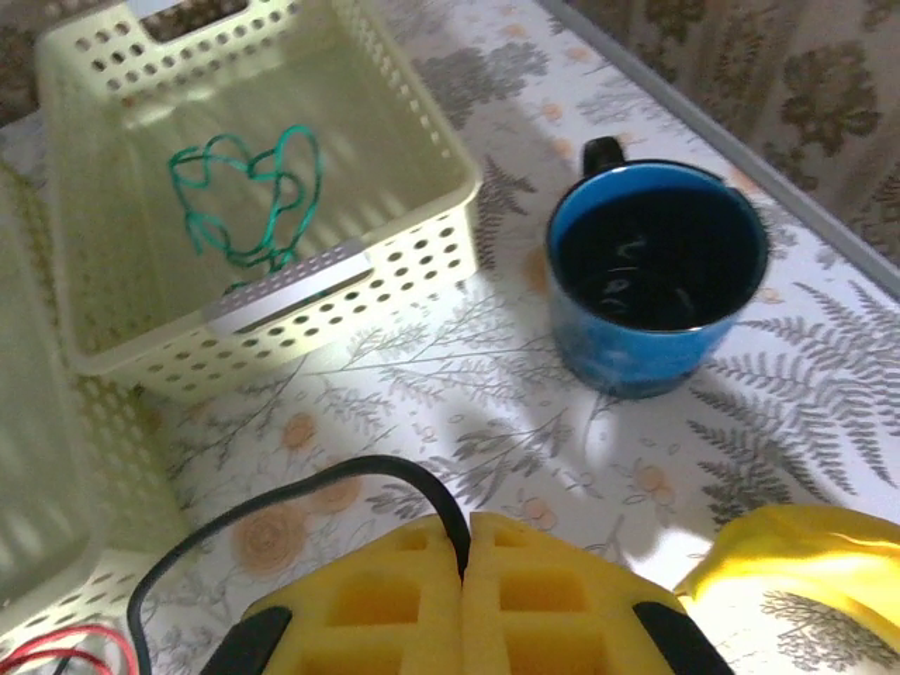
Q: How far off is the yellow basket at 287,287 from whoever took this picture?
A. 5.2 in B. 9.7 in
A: B. 9.7 in
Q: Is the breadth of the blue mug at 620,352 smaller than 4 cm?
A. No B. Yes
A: A. No
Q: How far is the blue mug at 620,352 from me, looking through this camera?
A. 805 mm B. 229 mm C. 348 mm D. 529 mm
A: B. 229 mm
